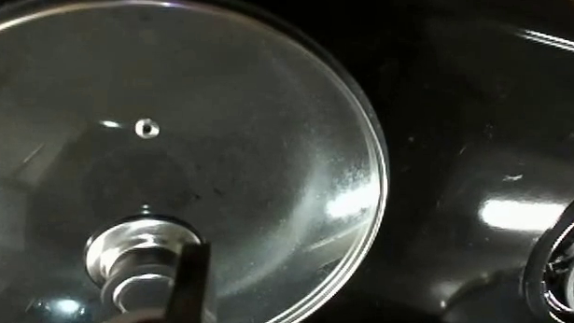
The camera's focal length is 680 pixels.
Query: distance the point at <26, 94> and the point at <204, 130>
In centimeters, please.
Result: 8.3 cm
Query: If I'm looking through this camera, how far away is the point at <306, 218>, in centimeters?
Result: 40.7 cm
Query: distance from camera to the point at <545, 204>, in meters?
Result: 0.528 m
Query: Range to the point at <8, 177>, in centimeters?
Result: 32.6 cm
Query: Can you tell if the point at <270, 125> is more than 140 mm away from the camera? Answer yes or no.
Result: yes
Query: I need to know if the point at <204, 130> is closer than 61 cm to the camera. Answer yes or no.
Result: yes
